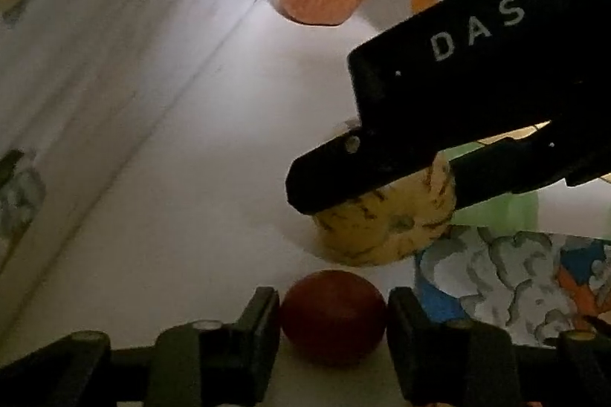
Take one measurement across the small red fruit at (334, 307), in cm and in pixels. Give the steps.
Physical span ~ 3.0 cm
Edge pixels: (322, 367), (343, 270)
Apparent span = sqrt((343 - 322)**2 + (367 - 270)**2) = 99 px
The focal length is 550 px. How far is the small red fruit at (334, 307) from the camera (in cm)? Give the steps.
Distance from the camera = focal length * physical span / apparent span = 550 * 3.0 / 99 = 16.7 cm
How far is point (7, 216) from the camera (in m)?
0.115
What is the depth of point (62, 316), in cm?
16.1
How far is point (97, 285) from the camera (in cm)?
17.5
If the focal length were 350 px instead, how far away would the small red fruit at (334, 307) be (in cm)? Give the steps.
Distance from the camera = focal length * physical span / apparent span = 350 * 3.0 / 99 = 10.6 cm
